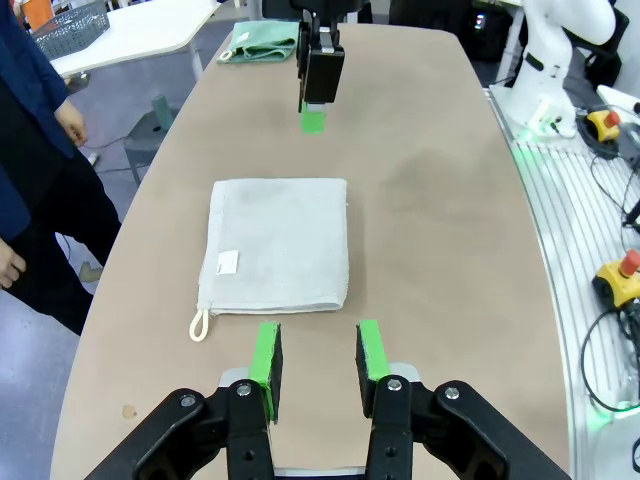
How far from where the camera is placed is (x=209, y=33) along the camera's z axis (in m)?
2.825

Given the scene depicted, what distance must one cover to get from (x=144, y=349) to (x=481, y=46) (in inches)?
99.36

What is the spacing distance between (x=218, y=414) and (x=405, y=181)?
463 millimetres

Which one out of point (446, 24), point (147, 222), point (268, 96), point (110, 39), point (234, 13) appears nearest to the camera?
point (147, 222)

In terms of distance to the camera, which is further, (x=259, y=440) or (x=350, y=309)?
(x=350, y=309)

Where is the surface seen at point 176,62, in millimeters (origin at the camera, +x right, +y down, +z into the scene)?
(-1157, -1505, 2543)

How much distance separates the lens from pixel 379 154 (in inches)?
21.16

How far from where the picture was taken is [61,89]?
2.128ft

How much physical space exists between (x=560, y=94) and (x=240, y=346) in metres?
0.892

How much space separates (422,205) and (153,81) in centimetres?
266.7

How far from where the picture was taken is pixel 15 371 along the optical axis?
120.1 cm

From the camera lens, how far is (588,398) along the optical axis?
43.3 cm

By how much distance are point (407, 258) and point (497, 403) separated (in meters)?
0.203

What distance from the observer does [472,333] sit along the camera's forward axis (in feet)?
1.242

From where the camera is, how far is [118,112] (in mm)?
2200

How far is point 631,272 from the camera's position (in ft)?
1.513

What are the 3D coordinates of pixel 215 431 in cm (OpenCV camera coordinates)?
(-2.9, 5.2, 9.0)

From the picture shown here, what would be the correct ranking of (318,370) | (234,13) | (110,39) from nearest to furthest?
(318,370) → (110,39) → (234,13)

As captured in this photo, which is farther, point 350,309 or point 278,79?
point 278,79

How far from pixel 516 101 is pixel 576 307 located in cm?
52.6

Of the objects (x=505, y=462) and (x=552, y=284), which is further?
(x=552, y=284)

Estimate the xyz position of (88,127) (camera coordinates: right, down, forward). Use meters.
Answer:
(-1.655, -0.861, 2.150)

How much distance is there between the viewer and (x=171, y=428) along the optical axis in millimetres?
79
